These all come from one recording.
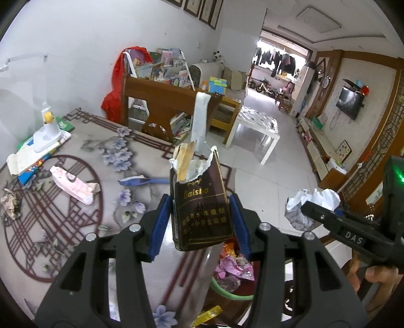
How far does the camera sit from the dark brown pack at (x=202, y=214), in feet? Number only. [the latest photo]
0.4
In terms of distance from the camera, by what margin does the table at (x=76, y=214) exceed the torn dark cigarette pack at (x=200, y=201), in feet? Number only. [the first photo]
0.5
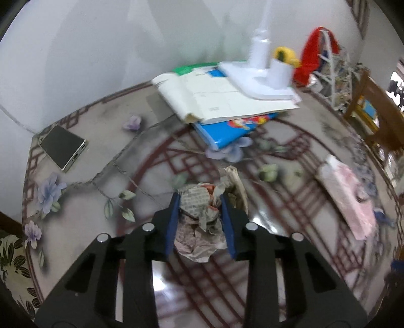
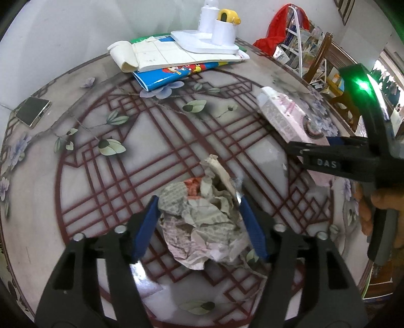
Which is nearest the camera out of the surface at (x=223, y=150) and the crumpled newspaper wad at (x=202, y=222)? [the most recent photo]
crumpled newspaper wad at (x=202, y=222)
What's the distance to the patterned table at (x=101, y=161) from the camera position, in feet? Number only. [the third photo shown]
0.5
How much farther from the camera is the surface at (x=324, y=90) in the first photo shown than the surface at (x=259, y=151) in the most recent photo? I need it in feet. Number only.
7.7
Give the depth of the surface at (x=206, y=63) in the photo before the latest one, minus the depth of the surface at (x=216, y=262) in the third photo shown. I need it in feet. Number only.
0.9
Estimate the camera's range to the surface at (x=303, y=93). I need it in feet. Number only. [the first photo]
11.6
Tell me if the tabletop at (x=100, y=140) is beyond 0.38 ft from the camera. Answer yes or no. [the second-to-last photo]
Yes
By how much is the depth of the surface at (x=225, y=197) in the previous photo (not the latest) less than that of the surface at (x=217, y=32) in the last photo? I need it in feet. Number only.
0.5
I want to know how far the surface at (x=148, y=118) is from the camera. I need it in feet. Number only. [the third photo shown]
0.7
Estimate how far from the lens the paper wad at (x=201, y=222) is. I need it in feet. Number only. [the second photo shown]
0.3
